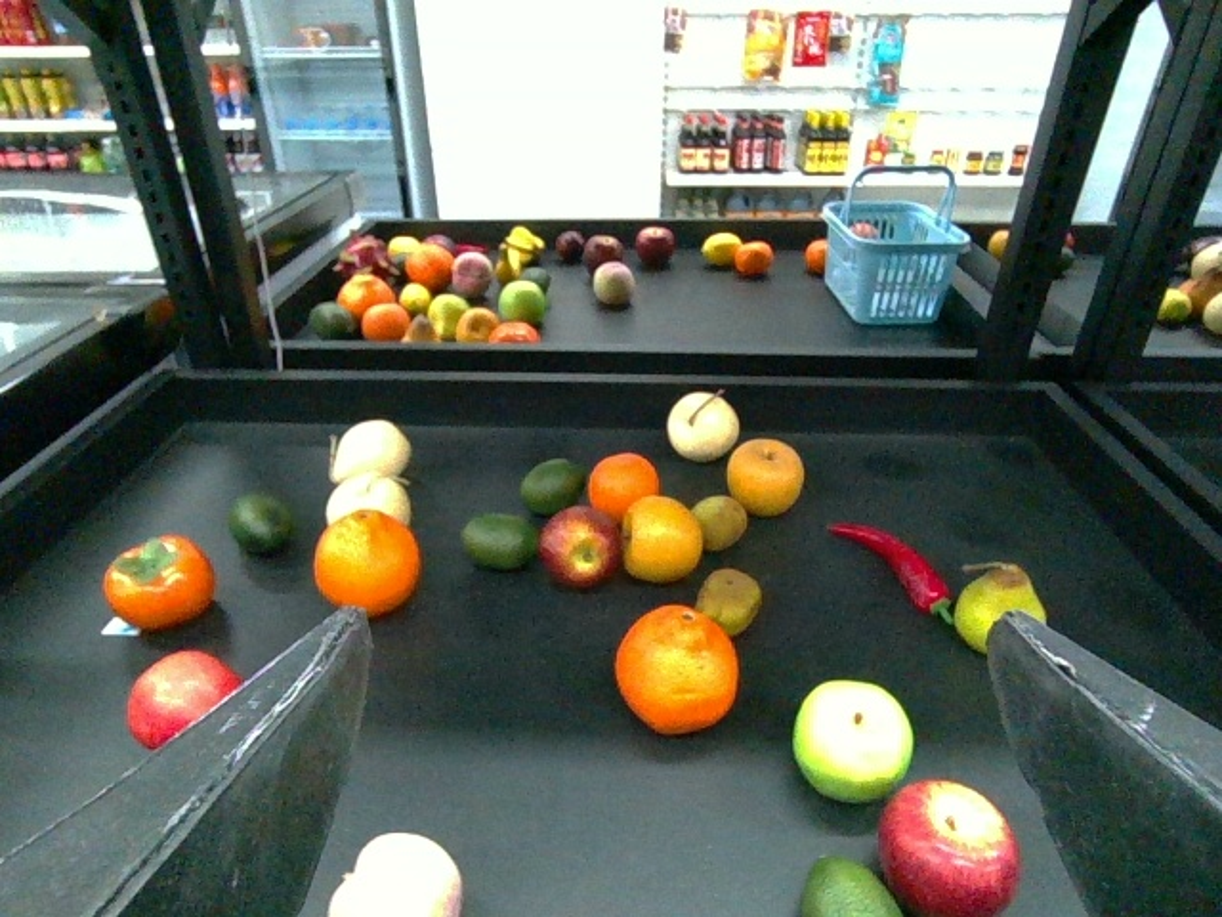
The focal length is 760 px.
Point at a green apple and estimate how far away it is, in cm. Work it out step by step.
Position in the image: (852, 740)
Opposite edges: (852, 681), (852, 803)
Size in pixels = 803 - 681 = 122 px
Actual size ≈ 8.6 cm
Distance = focal length * actual size / size in pixels = 760 * 8.6 / 122 = 53.6 cm
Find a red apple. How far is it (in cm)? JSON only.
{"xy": [948, 845], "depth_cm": 46.6}
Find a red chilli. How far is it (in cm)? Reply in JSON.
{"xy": [892, 562], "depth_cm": 79.3}
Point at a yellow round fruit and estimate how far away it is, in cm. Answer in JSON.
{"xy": [659, 535], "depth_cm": 74.7}
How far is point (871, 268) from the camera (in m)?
1.410
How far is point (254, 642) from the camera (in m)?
0.696
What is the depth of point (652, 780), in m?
0.573
